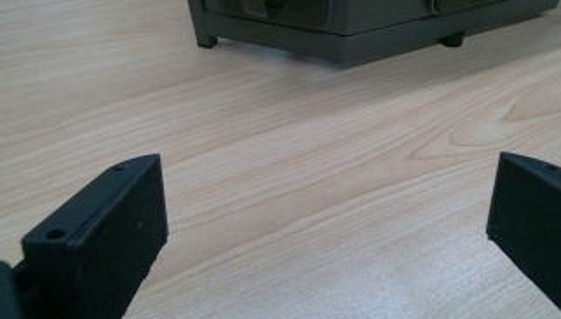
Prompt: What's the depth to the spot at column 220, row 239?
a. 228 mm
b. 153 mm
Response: b. 153 mm

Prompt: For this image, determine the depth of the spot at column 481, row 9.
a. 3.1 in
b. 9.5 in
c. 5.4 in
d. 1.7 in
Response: b. 9.5 in

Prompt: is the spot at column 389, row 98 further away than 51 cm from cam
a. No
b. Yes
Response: a. No

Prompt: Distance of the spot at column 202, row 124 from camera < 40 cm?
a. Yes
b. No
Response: a. Yes

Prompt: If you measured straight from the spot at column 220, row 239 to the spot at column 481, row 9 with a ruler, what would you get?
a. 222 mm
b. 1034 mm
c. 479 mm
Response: a. 222 mm

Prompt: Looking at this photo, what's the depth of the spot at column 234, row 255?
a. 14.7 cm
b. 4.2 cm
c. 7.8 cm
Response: a. 14.7 cm

